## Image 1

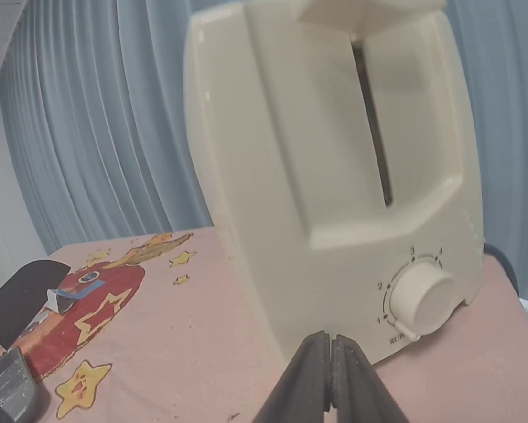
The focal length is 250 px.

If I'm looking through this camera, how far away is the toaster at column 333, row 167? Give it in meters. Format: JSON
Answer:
{"result_m": 0.080}
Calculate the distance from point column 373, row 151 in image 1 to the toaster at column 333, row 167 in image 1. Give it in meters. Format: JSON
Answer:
{"result_m": 0.017}
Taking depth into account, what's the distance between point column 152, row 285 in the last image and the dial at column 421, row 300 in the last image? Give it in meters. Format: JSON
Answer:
{"result_m": 0.294}
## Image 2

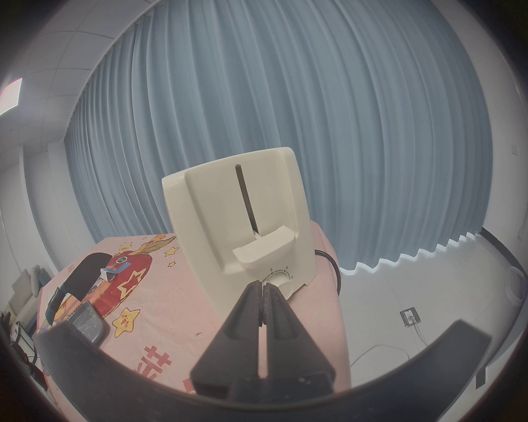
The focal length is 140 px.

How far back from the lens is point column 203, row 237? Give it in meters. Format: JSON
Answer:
{"result_m": 0.097}
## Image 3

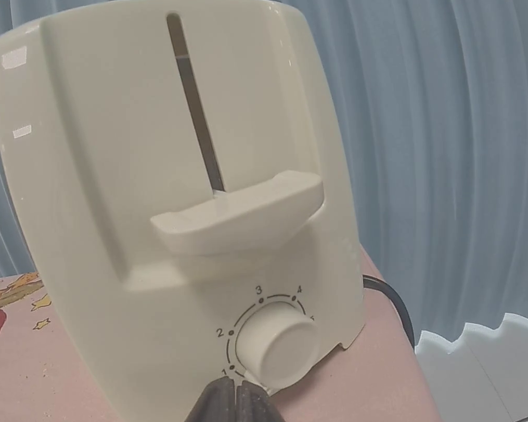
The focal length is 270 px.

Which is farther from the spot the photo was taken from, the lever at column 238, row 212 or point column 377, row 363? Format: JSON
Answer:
{"result": "point column 377, row 363"}
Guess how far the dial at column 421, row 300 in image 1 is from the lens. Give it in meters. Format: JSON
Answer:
{"result_m": 0.078}
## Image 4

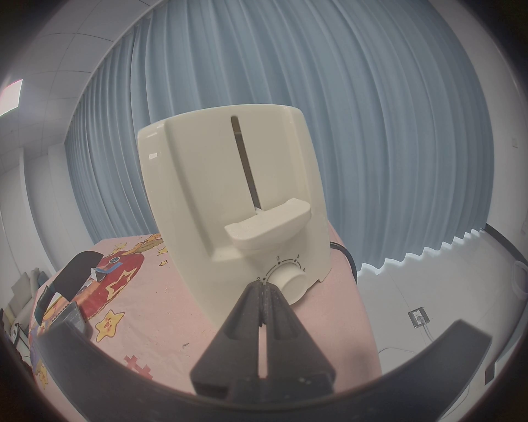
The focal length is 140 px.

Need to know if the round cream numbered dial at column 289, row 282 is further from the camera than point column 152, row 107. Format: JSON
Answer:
{"result": false}
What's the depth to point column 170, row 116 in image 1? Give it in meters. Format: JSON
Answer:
{"result_m": 1.015}
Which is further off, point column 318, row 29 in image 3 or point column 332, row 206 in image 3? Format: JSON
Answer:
{"result": "point column 318, row 29 in image 3"}
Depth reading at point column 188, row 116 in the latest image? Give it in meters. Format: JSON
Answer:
{"result_m": 0.060}
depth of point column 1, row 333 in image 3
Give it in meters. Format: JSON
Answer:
{"result_m": 0.188}
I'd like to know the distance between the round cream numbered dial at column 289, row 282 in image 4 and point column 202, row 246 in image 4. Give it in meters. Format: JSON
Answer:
{"result_m": 0.060}
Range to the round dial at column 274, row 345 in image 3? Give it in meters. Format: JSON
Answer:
{"result_m": 0.079}
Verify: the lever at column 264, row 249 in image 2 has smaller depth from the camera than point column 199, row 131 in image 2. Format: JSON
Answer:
{"result": true}
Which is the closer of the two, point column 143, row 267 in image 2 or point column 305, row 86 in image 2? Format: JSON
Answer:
{"result": "point column 143, row 267 in image 2"}
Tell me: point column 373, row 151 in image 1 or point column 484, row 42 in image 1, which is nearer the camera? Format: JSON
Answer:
{"result": "point column 373, row 151 in image 1"}
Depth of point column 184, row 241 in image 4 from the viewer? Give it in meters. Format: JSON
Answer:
{"result_m": 0.069}
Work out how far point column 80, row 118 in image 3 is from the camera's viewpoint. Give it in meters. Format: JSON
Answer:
{"result_m": 0.059}
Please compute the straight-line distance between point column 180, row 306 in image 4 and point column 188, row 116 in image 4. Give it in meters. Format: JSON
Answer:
{"result_m": 0.186}
